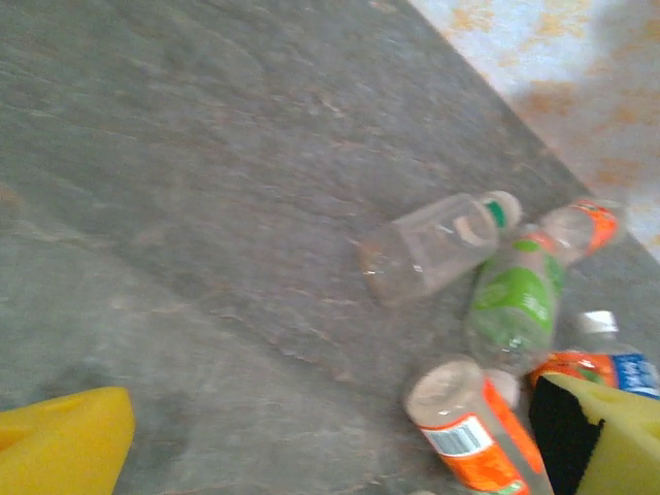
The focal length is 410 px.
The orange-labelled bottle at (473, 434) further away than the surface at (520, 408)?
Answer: No.
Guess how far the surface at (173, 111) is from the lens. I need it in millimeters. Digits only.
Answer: 274
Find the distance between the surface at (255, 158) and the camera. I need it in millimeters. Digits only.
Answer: 296
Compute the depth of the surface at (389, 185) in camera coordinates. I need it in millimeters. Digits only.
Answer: 358
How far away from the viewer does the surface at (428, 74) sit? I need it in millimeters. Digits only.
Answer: 439
